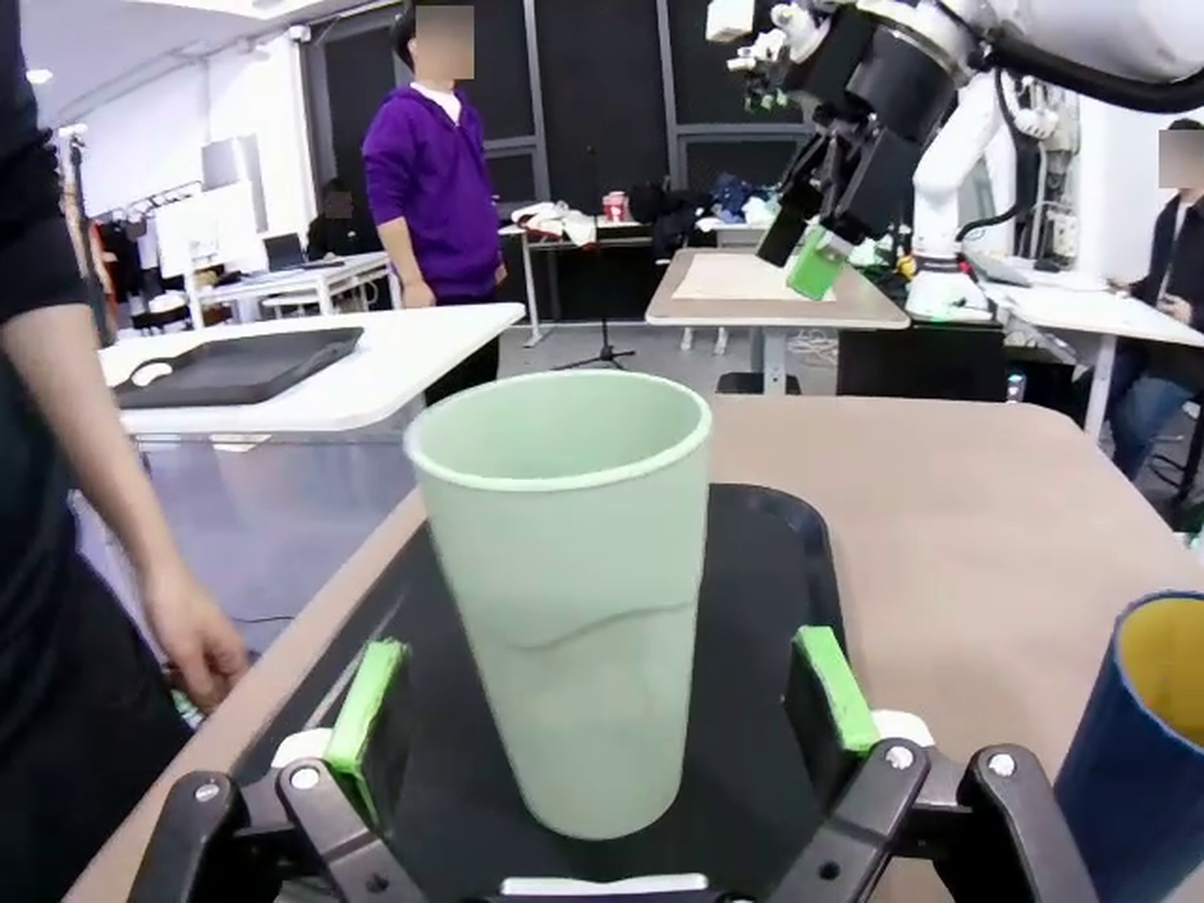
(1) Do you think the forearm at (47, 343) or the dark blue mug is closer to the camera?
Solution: the dark blue mug
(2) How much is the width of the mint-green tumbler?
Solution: approximately 7.3cm
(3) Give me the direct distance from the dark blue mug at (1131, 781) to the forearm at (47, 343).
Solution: approximately 59.0cm
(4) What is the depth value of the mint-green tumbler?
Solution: approximately 16.2cm
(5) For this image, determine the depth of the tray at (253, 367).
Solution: approximately 89.7cm
